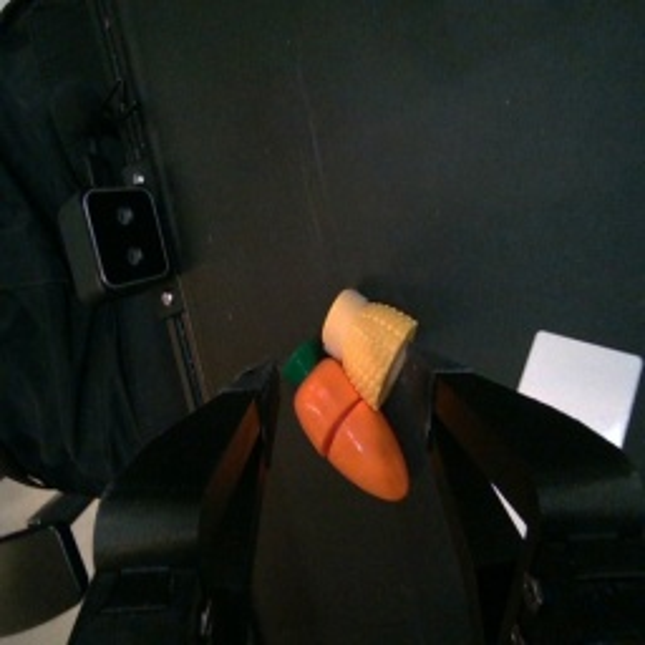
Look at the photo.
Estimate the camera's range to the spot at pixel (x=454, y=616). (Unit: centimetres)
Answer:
23.4 centimetres.
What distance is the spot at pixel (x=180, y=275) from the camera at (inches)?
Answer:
9.5 inches.
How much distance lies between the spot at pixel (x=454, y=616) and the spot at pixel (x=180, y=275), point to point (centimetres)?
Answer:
22.6 centimetres.
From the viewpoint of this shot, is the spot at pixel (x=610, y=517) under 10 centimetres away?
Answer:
Yes.
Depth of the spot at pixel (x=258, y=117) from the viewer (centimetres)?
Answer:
21.6 centimetres.
